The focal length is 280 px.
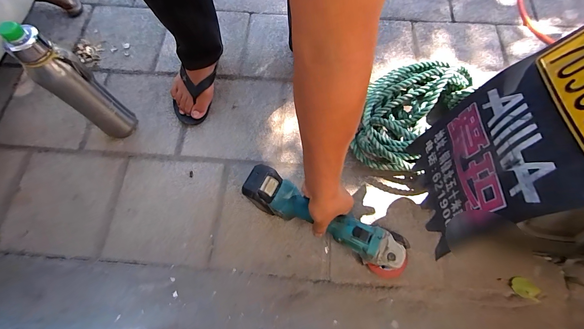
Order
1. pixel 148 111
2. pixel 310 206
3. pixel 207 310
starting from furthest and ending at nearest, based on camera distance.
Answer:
pixel 148 111 > pixel 207 310 > pixel 310 206

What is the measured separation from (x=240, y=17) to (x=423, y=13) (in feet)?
1.850

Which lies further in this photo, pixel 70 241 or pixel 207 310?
pixel 70 241

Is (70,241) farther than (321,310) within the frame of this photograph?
Yes

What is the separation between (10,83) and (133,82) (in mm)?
336

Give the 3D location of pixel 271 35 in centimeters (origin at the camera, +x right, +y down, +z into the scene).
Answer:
(-6.2, -38.8, 83.0)

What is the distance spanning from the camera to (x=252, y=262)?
0.603 metres

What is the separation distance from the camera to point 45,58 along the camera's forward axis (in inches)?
19.05

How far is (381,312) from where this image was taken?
0.557 metres

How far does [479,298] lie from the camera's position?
56.9 centimetres

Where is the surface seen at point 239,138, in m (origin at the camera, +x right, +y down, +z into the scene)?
(-0.135, -0.068, 0.712)

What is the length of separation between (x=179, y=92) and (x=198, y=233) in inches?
14.43

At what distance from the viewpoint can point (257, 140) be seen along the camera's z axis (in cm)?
70.7

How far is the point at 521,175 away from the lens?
1.071 feet

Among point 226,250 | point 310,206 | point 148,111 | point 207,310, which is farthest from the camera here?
point 148,111

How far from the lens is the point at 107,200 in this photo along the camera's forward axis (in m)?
0.661

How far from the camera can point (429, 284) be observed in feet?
1.892

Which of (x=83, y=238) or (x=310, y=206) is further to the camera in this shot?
(x=83, y=238)

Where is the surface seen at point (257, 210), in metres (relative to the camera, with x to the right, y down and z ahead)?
(-0.082, 0.108, 0.649)

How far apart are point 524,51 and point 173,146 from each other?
1003mm

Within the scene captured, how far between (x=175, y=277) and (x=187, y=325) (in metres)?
0.100

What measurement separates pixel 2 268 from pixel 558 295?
3.843 ft

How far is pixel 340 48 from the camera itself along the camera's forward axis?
24.4 centimetres
